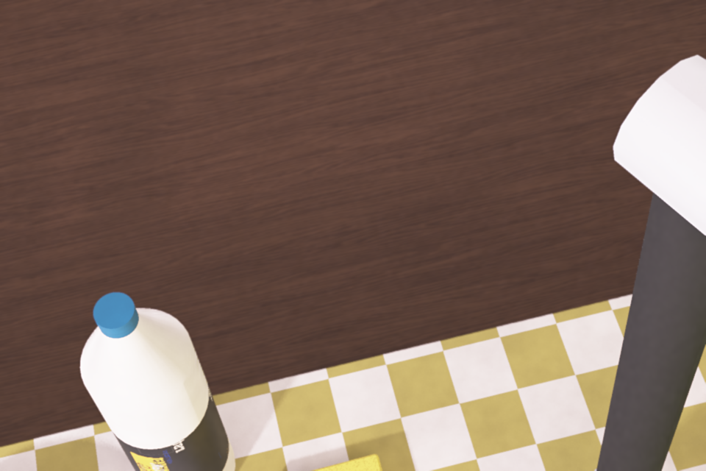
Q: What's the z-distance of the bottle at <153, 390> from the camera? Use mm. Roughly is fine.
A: around 921 millimetres
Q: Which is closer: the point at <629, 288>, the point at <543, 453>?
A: the point at <543, 453>
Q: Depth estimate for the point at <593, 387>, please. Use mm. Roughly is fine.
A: around 1165 millimetres
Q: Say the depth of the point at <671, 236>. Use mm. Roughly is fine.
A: around 562 millimetres
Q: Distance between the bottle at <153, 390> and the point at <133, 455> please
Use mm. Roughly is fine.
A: around 124 millimetres
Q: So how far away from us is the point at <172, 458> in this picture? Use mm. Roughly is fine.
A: around 1013 millimetres
